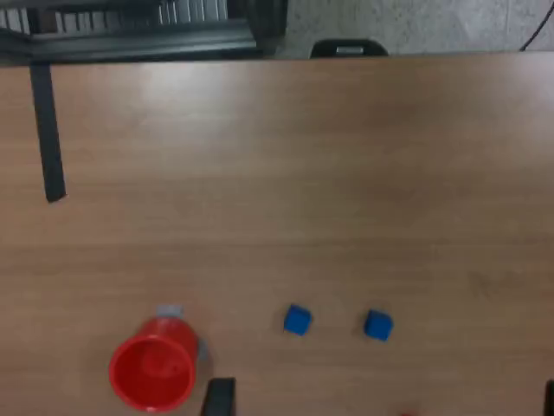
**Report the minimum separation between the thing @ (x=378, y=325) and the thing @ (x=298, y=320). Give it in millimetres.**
67 mm

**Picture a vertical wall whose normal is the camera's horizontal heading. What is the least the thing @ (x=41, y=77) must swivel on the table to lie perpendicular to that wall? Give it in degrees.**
4 deg

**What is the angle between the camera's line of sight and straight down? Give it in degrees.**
11 deg

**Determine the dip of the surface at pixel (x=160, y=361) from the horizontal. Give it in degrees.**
1 deg

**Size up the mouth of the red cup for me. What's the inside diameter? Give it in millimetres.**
86 mm

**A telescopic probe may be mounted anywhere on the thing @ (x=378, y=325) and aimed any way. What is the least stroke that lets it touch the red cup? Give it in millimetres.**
198 mm

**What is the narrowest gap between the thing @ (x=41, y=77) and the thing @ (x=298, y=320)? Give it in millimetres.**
297 mm

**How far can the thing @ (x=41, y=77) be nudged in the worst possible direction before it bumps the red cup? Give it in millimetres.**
174 mm

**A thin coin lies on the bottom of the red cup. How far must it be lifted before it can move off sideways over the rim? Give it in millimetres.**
68 mm

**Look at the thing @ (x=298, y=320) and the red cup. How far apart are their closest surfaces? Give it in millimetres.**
104 mm

